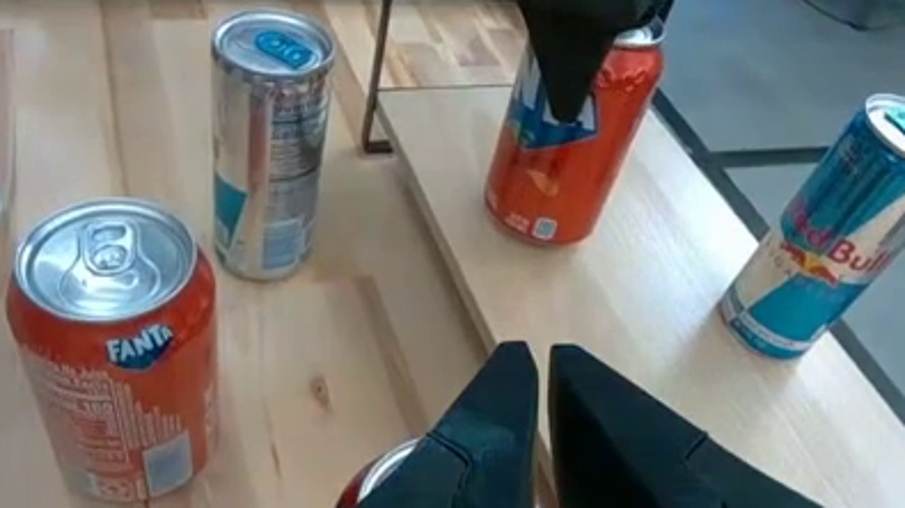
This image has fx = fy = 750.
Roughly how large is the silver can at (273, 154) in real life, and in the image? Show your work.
True size: about 13.7 cm
Edges: (273, 12), (273, 278)
Apparent size = 278 - 12 = 266 px
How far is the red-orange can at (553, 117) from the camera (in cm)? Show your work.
True size: about 6.2 cm
Edges: (510, 103), (630, 143)
Apparent size = sqrt((630 - 510)^2 + (143 - 103)^2) = 126 px
Depth = focal length * true size / apparent size = 750 * 6.2 / 126 = 36.9 cm
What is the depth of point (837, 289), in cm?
35.0
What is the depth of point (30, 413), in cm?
32.5
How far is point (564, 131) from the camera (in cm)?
35.8
